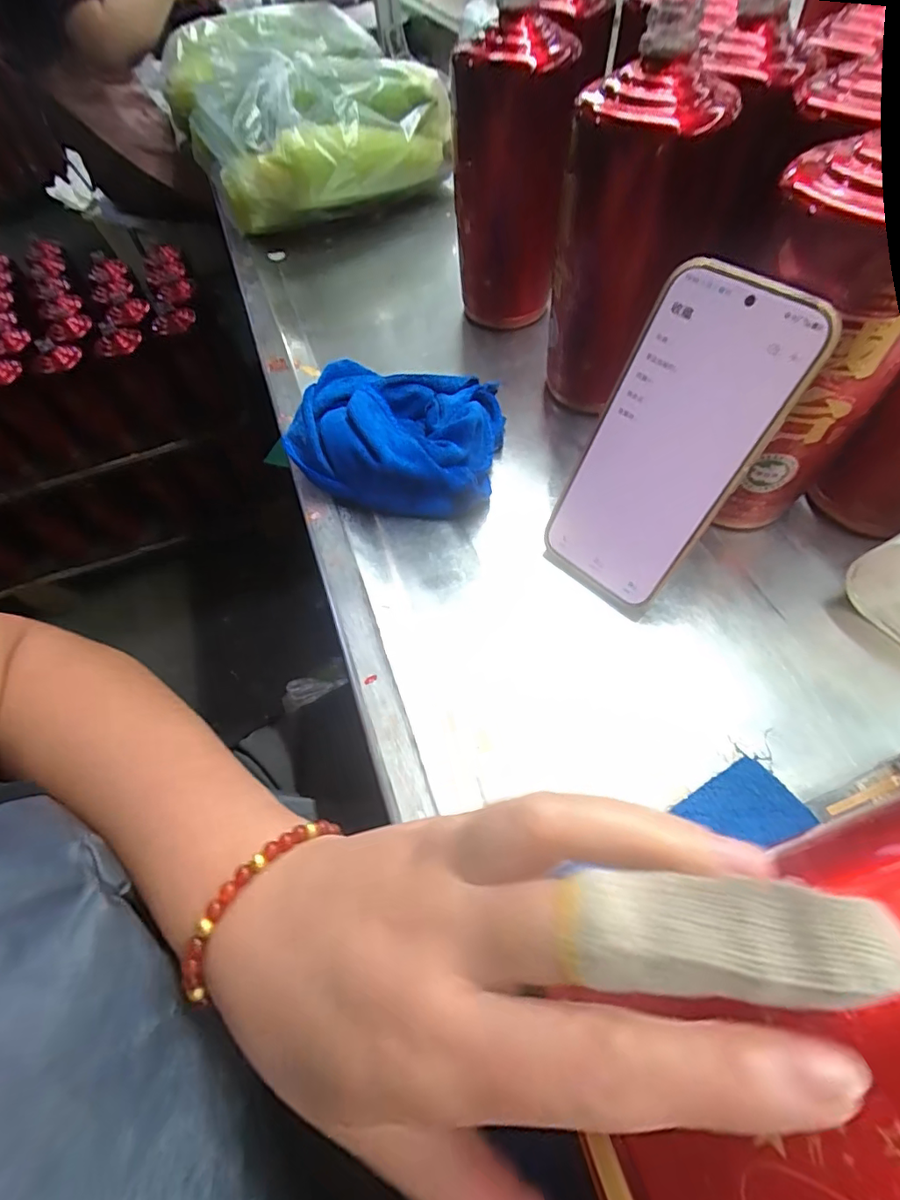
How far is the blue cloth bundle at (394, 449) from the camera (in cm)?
35.6
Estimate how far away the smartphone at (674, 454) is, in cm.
25.6
